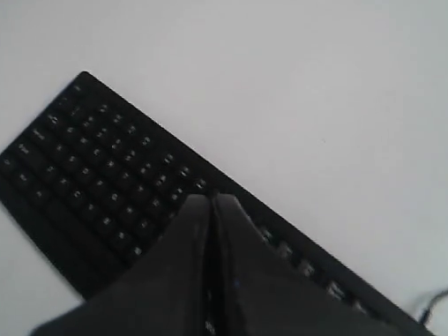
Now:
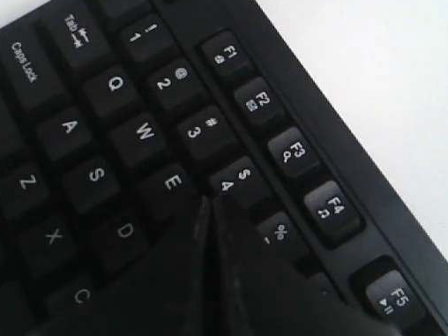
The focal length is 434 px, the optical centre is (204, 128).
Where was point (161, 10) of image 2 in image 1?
[79, 103]
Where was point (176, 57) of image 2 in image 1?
[88, 115]
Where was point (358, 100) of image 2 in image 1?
[157, 110]
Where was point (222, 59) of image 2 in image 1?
[102, 111]
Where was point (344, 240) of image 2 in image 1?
[152, 149]
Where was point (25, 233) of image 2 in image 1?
[52, 183]
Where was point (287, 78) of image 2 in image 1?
[125, 109]
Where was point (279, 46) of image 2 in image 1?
[121, 101]
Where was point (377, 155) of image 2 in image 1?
[166, 125]
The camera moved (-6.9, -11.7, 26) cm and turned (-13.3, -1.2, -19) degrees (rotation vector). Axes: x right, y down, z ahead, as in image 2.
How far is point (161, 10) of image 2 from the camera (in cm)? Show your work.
Match in image 1: (79, 103)
Lens distortion: small
Corrected for the turn = (79, 103) rotated by (13.3, 1.2, 19) degrees = (115, -40)
Disparity in y = -40 - 10 = -50 px
Pixels from centre = -40 - 128 = -168 px
Depth = (focal length * move down - pixels from centre * move ahead) / disparity = (434 * (-11.7) - (-168) * 26) / (-50) = (-5077.8 - (-4368)) / (-50) = -709.8 / (-50) = 14.2 cm
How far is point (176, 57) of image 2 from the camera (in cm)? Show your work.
Match in image 1: (88, 115)
Lens distortion: small
Corrected for the turn = (88, 115) rotated by (13.3, 1.2, 19) degrees = (121, -24)
Disparity in y = -24 - 57 = -81 px
Pixels from centre = -24 - 128 = -152 px
Depth = (focal length * move down - pixels from centre * move ahead) / disparity = (434 * (-11.7) - (-152) * 26) / (-81) = (-5077.8 - (-3952)) / (-81) = -1125.8 / (-81) = 13.9 cm
